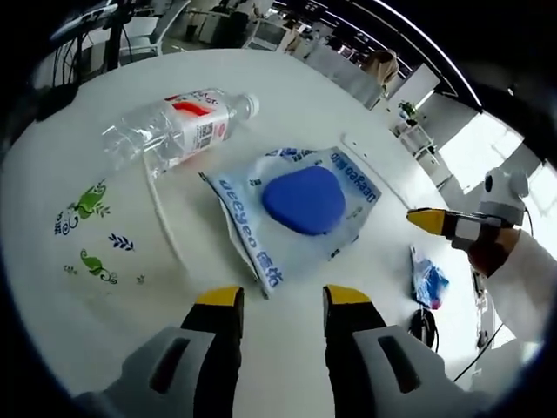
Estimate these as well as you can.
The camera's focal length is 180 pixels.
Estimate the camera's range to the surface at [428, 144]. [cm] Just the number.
223.9
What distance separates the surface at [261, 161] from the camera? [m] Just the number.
0.187
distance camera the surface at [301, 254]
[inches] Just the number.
6.4
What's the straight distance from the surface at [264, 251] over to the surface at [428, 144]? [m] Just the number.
3.383
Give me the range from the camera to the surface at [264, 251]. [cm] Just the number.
13.8
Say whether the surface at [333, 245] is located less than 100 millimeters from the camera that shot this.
No
